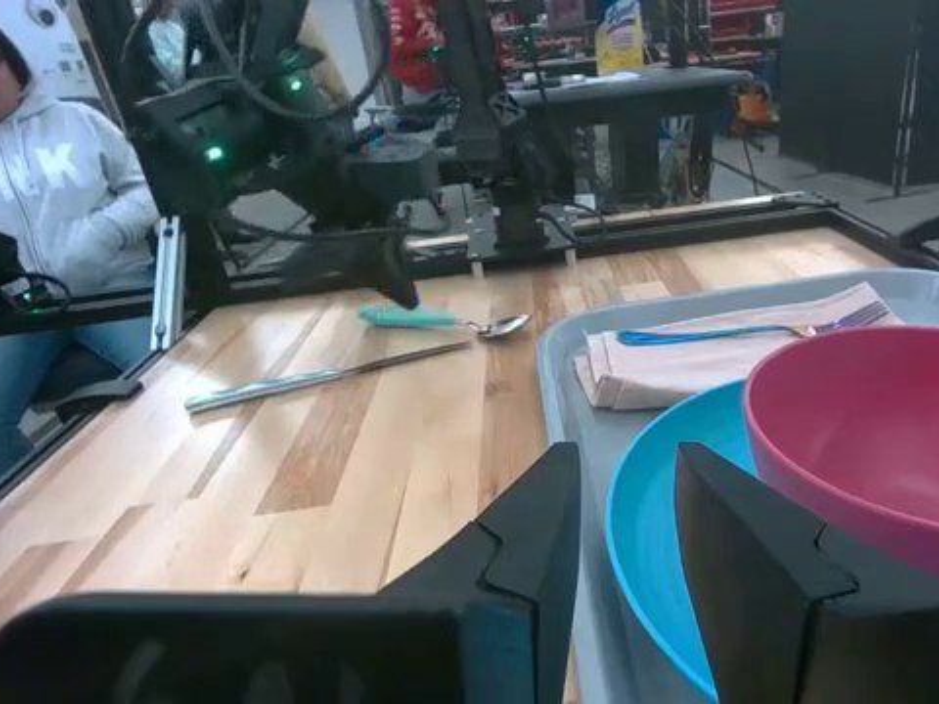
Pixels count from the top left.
Would a 14 centimetres advance of the TCP along its approach vector fall short of the grey-blue tray at (626, 673)? True or false?
Answer:
False.
Would a 50 centimetres advance of the TCP along its approach vector fall short of the blue plate at (705, 419)? True or false?
Answer:
False.
sideways move needed to align with the grey-blue tray at (626, 673)? (Unit: cm) Tell me briefly.
Answer:
Around 1.3 centimetres to the right.
